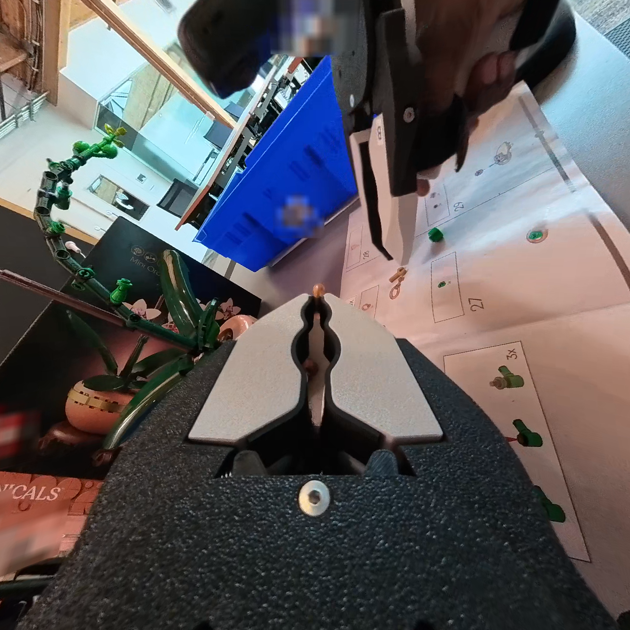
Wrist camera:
range to the point at (357, 452): 7.2 cm
range to the point at (533, 237): 14.9 cm
range to the point at (339, 76): 16.6 cm
range to the point at (142, 352): 26.5 cm
